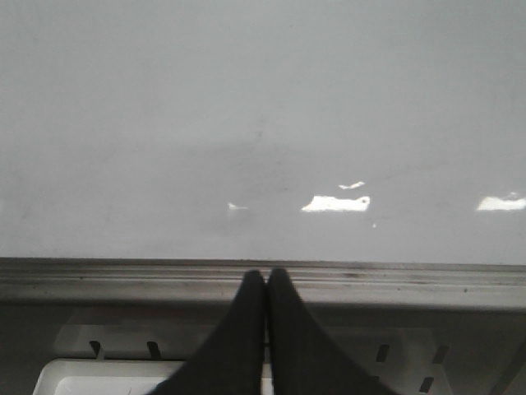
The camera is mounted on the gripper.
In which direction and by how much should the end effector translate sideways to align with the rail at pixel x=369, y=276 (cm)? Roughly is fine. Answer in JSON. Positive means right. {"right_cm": 4}
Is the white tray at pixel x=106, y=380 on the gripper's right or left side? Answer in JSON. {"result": "left"}
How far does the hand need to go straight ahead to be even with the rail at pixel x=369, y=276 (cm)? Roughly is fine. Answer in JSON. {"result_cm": 5}
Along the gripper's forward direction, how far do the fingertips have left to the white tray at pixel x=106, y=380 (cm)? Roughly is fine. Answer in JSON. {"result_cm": 13}
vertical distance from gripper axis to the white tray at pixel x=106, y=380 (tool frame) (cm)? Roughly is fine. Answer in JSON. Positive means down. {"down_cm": 16}
